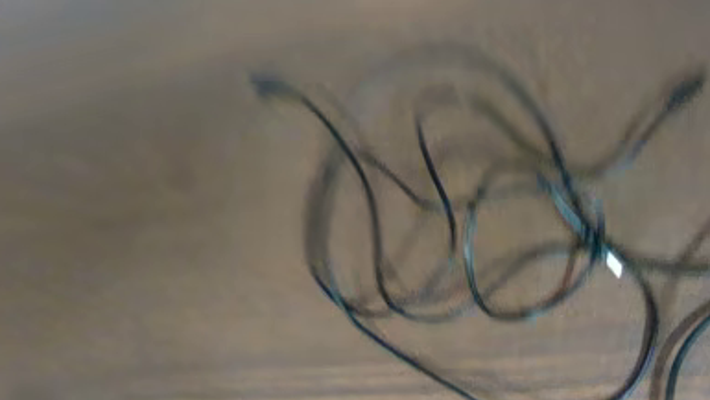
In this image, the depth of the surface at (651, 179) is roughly 35 cm.
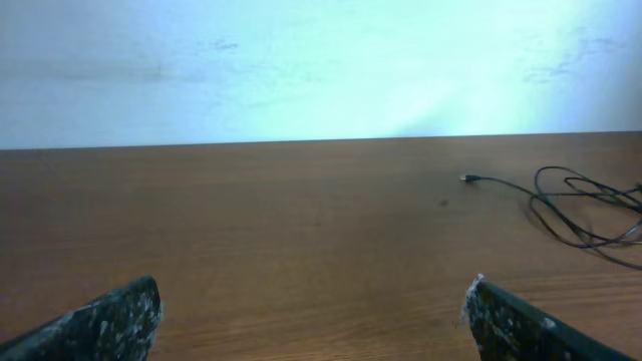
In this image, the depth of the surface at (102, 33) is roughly 50 cm.
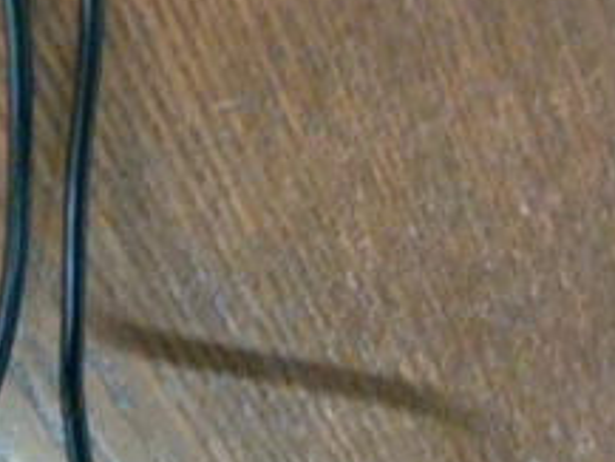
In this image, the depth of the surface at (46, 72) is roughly 13 cm.
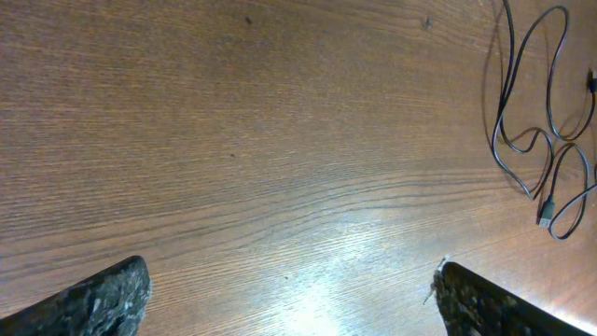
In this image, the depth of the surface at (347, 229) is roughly 27 cm.
